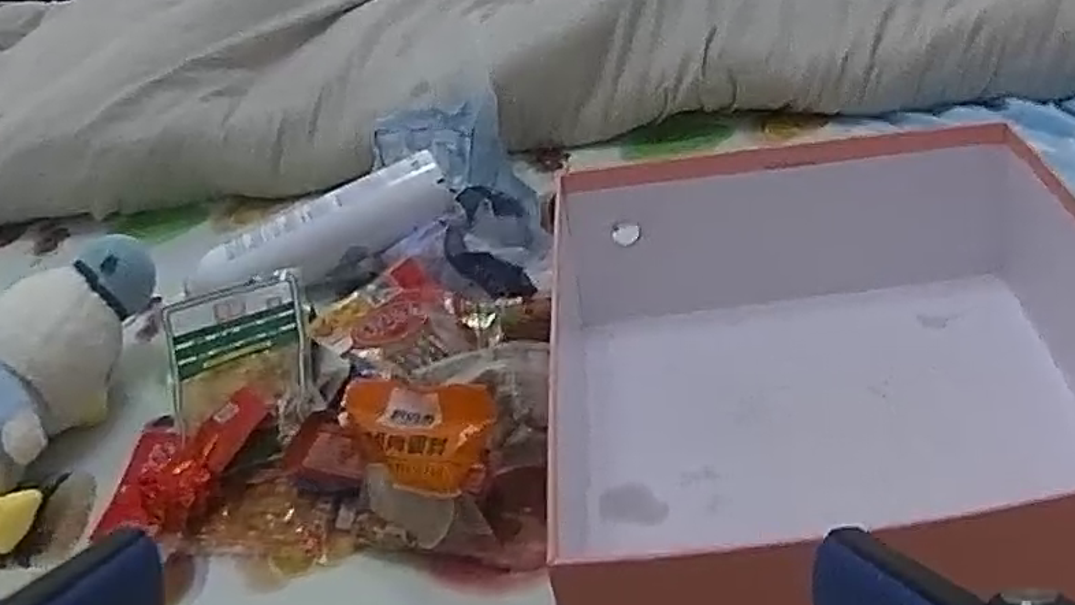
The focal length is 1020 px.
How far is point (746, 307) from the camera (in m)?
0.680
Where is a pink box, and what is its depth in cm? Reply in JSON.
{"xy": [895, 334], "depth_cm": 62.4}
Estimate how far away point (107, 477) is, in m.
0.646
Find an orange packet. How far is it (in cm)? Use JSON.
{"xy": [423, 433], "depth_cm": 52.4}
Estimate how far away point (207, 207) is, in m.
0.967
